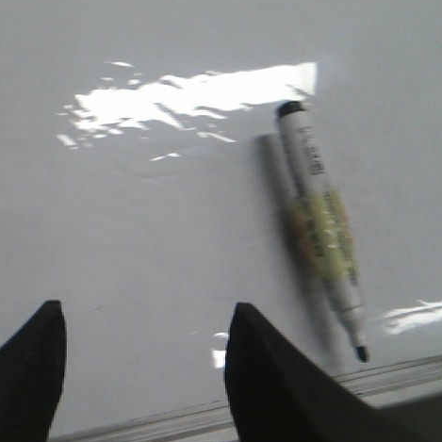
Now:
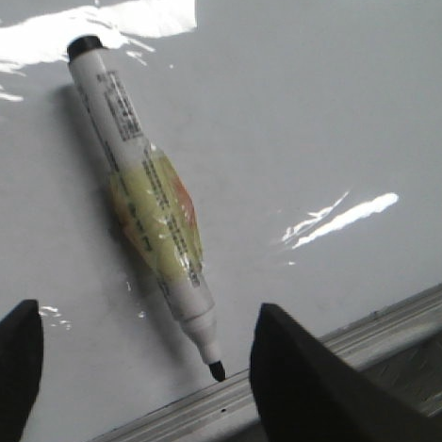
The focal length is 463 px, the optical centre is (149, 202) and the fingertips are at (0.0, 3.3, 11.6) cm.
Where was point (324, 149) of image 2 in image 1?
out of view
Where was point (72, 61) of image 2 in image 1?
[281, 118]
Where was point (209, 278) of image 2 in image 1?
[362, 282]
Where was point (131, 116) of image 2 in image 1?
[318, 158]
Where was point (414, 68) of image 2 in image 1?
out of view
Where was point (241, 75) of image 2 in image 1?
[394, 130]
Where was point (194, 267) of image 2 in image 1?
[354, 271]
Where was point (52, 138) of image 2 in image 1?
[253, 170]
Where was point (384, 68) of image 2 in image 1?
out of view
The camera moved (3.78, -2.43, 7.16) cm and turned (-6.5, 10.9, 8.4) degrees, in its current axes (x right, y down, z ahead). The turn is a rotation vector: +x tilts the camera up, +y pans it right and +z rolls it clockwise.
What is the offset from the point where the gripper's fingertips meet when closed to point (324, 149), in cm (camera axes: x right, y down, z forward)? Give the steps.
In image 1: out of view, so can't triangulate
Estimated depth: about 20.5 cm
Right of the camera = (x - centre x) * depth / focal length = (324 - 149) * 20.5 / 463 = 7.7 cm
Down from the camera = (y - centre y) * depth / focal length = (149 - 202) * 20.5 / 463 = -2.3 cm
From the fingertips = (right, down, depth) - fingertips = (7.7, -2.3, 20.5) - (0.0, 3.3, 11.6) = (7.7, -5.6, 8.9) cm
Between the fingers? no
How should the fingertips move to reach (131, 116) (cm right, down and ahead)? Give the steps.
In image 1: (318, 158)
Lens distortion: small
With the camera's turn undone = (318, 158) rotated by (6.5, -10.9, -8.4) degrees = (214, 90)
Parallax in x = 214 - 131 = 83 px
Pixels from centre = 214 - 149 = 65 px
Depth = (focal length * move right - pixels from centre * move ahead) / parallax = (463 * 3.78 - 65 * 7.16) / 83 = (1750.14 - 465.4) / 83 = 1284.74 / 83 = 15.5 cm
Right of the camera = (x - centre x) * depth / focal length = (131 - 149) * 15.5 / 463 = -0.6 cm
Down from the camera = (y - centre y) * depth / focal length = (116 - 202) * 15.5 / 463 = -2.9 cm
From the fingertips = (right, down, depth) - fingertips = (-0.6, -2.9, 15.5) - (0.0, 3.3, 11.6) = (-0.6, -6.2, 3.9) cm
Between the fingers? no
